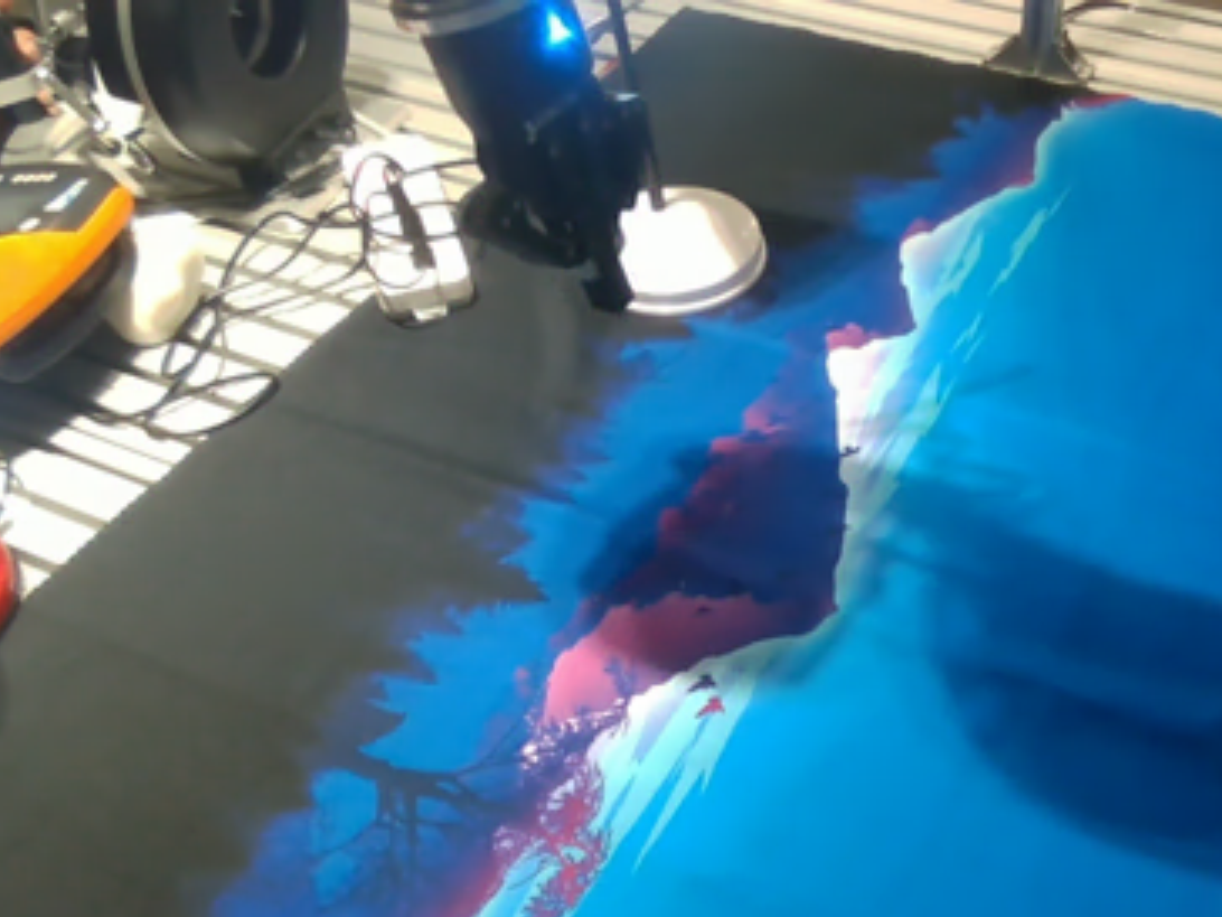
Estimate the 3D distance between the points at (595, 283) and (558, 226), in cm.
3.5
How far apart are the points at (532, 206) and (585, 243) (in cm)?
3.3
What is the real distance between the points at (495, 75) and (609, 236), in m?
0.120
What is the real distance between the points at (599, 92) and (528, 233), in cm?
8.5
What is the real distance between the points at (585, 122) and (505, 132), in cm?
4.6
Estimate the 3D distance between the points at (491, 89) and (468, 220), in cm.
6.6
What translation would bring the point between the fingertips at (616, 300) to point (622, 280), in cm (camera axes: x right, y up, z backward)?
0.5, 0.9, 1.0
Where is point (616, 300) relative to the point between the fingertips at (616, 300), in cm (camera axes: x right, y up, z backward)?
0.2, -0.3, 1.5
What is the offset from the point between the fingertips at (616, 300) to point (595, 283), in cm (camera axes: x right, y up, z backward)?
-0.8, 0.4, 2.4
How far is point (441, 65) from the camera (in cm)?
72.7
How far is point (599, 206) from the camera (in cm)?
80.2
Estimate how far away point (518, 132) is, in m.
0.747
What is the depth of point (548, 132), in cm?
76.2
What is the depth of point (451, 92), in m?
0.737
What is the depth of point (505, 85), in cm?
72.0
